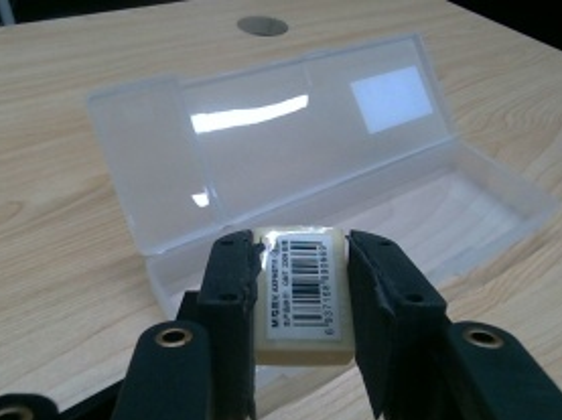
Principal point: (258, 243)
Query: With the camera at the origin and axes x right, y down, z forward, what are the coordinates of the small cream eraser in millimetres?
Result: (10, 16, 93)
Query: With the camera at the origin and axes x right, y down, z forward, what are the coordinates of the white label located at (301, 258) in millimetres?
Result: (10, 3, 104)
